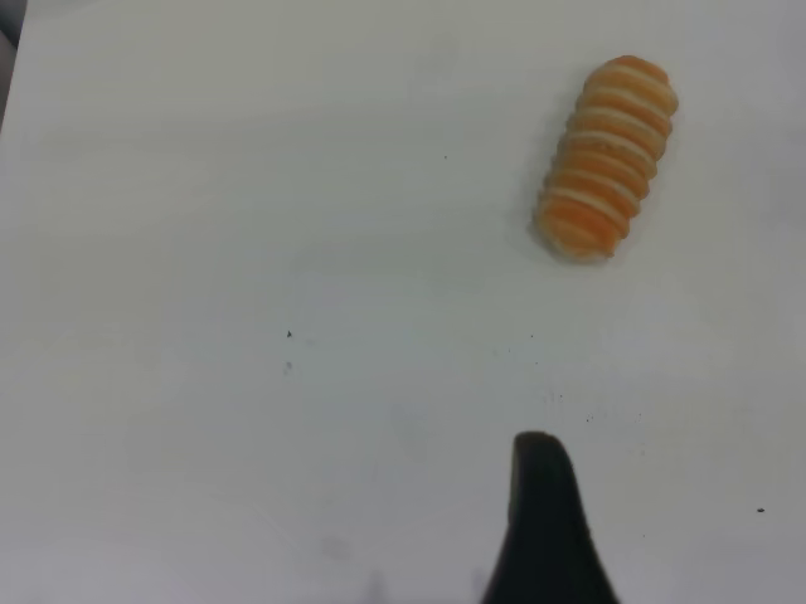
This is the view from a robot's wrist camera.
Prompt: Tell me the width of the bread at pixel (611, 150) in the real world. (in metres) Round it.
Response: 0.06 metres

